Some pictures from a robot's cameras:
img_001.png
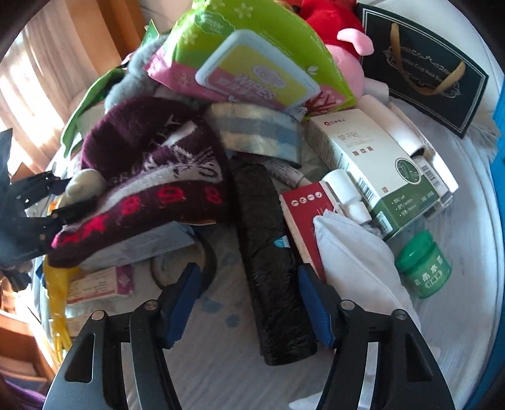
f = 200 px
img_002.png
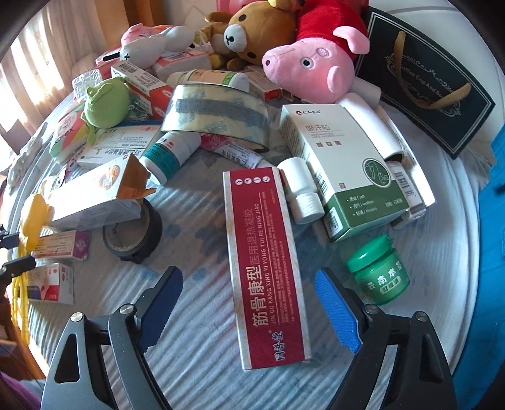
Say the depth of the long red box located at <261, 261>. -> 12.1 centimeters
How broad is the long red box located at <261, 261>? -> 4.3 centimeters
